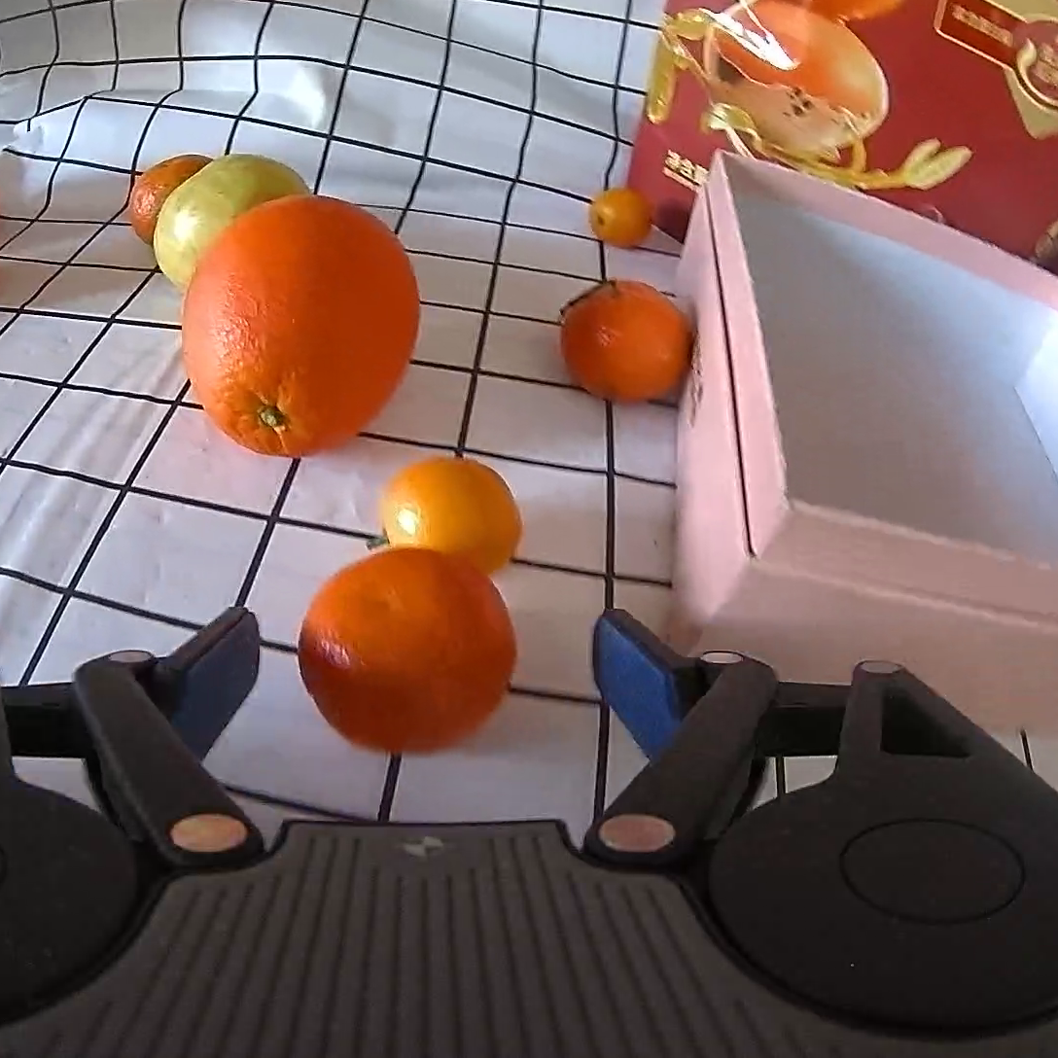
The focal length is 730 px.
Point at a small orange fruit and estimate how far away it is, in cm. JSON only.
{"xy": [406, 652], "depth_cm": 13.7}
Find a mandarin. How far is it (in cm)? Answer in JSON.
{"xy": [304, 300], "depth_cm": 17.9}
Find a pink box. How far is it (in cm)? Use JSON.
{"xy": [931, 472], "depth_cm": 22.8}
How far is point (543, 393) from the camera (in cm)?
24.6
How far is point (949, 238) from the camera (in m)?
0.242
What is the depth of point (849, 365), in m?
0.269
